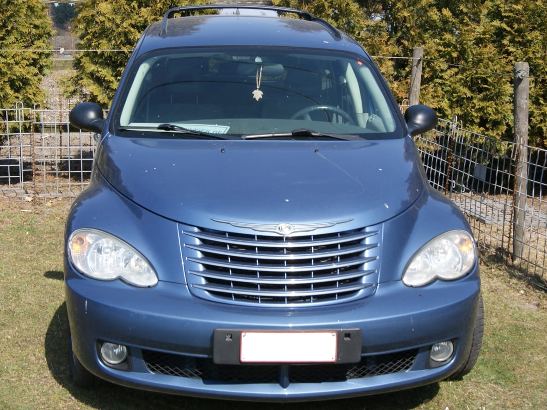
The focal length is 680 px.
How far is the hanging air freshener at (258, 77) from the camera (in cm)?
431.2
